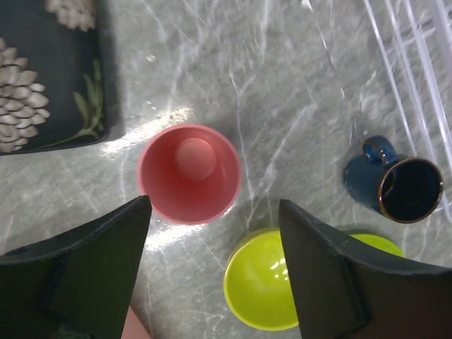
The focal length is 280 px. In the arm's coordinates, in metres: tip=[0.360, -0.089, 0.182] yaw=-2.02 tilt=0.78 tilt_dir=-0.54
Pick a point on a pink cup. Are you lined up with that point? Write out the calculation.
Pink cup: pixel (188, 166)
Going straight down, the gripper lands at: (207, 170)
Error right in the image ≈ -0.021 m
Error up in the image ≈ 0.004 m
Image right, in the arm's axes = (cos(yaw), sin(yaw)) = (cos(-2.02), sin(-2.02)) = (-0.434, -0.901)
Image up, in the arm's axes = (-sin(yaw), cos(yaw)) = (0.901, -0.434)
Move = error right × image right + error up × image up = -0.021 × (-0.434, -0.901) + 0.004 × (0.901, -0.434) = (0.013, 0.017) m
Goal = tip + move = (0.360, -0.089) + (0.013, 0.017) = (0.373, -0.072) m
Length of the move = √(0.013² + 0.017²) = 0.021 m
Lined up (within 0.02 m)? 0.021 ≥ 0.02, so no
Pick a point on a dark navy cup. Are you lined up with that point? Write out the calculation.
Dark navy cup: pixel (399, 186)
Going straight down, the gripper lands at: (207, 170)
Error right in the image ≈ 0.211 m
Error up in the image ≈ -0.014 m
Image right, in the arm's axes = (cos(yaw), sin(yaw)) = (cos(-2.02), sin(-2.02)) = (-0.434, -0.901)
Image up, in the arm's axes = (-sin(yaw), cos(yaw)) = (0.901, -0.434)
Move = error right × image right + error up × image up = 0.211 × (-0.434, -0.901) + (-0.014) × (0.901, -0.434) = (-0.104, -0.184) m
Goal = tip + move = (0.360, -0.089) + (-0.104, -0.184) = (0.256, -0.273) m
Length of the move = √((-0.104)² + (-0.184)²) = 0.211 m
Lined up (within 0.02 m)? 0.211 ≥ 0.02, so no
